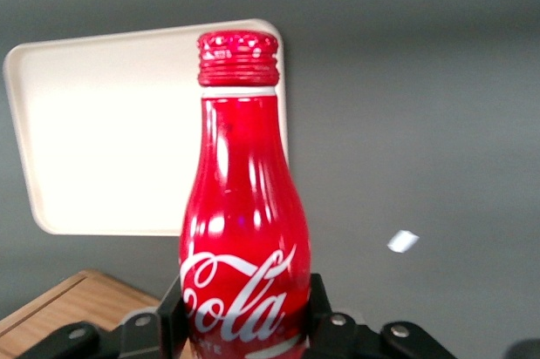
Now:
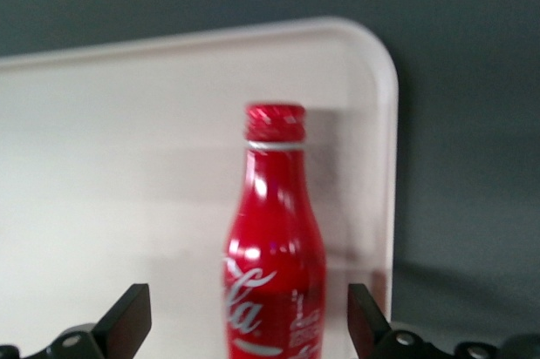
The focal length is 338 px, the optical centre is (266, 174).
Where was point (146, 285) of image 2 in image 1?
on the gripper
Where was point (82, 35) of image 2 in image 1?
[128, 26]
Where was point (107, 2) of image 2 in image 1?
[143, 9]
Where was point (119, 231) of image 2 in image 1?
[152, 131]
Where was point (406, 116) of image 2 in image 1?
[288, 63]
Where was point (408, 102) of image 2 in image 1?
[289, 57]
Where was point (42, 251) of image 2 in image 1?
[103, 150]
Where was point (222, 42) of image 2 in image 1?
[206, 31]
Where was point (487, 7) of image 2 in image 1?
[315, 18]
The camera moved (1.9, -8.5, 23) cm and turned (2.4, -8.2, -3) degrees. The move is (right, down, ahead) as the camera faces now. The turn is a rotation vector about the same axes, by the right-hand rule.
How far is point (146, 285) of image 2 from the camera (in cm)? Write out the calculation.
In image 1: it moves with the camera, so can't triangulate
Depth by eye ≈ 14.4 cm
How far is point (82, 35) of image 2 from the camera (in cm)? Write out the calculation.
In image 1: (128, 26)
Lens distortion: small
With the camera's turn undone = (128, 26) rotated by (-2.4, 8.2, 3) degrees = (190, 43)
Disparity in x = 190 − 82 = 108 px
Pixels from centre = 190 − 266 = -76 px
Depth = (focal length × move right − pixels from centre × move ahead) ÷ disparity = (338 × 1.9 − (-76) × 23) ÷ 108 = (642.2 − (-1748)) ÷ 108 = 2390.2 ÷ 108 = 22.1 cm
